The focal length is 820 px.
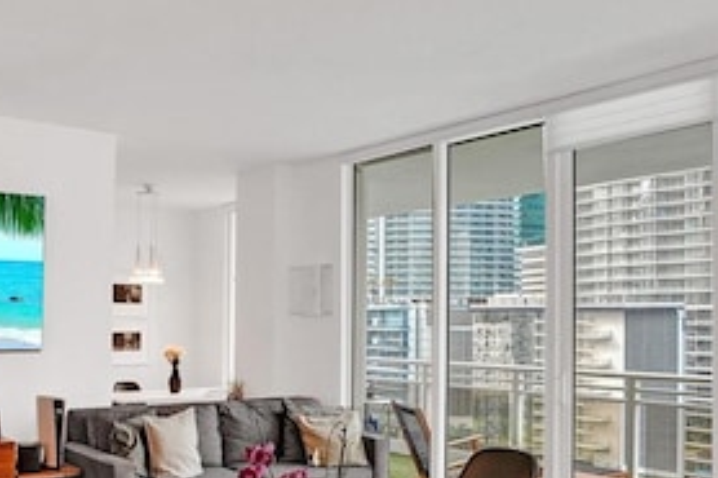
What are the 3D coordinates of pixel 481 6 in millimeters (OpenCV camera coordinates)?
(463, -892, 3333)

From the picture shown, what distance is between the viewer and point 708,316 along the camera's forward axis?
4096 millimetres

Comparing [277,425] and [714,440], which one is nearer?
[714,440]

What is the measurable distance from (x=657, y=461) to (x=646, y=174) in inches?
58.4

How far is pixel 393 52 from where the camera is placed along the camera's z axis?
12.6 ft

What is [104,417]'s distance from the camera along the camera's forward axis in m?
4.65

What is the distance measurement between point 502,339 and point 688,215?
130 cm

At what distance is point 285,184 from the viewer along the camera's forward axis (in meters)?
6.54

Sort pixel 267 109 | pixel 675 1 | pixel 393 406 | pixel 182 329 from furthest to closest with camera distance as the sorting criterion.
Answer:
1. pixel 182 329
2. pixel 393 406
3. pixel 267 109
4. pixel 675 1

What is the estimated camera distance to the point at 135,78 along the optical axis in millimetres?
4146

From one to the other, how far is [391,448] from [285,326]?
1371mm

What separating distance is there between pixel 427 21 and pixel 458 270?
7.18 ft

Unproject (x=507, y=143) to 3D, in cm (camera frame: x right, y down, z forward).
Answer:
(88, -56, 514)

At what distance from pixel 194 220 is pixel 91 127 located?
3.68m

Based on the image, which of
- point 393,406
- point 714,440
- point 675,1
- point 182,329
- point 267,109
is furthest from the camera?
point 182,329

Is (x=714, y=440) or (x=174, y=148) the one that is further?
(x=174, y=148)

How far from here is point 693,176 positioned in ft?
14.0

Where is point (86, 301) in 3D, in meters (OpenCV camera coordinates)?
(-1.75, 0.40, 5.07)

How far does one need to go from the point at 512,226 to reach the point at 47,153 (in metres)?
2.89

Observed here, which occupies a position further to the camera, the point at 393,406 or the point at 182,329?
the point at 182,329

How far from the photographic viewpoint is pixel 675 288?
4.25 metres

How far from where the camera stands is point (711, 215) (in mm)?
4127

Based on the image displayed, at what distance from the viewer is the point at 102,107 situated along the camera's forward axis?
4674mm
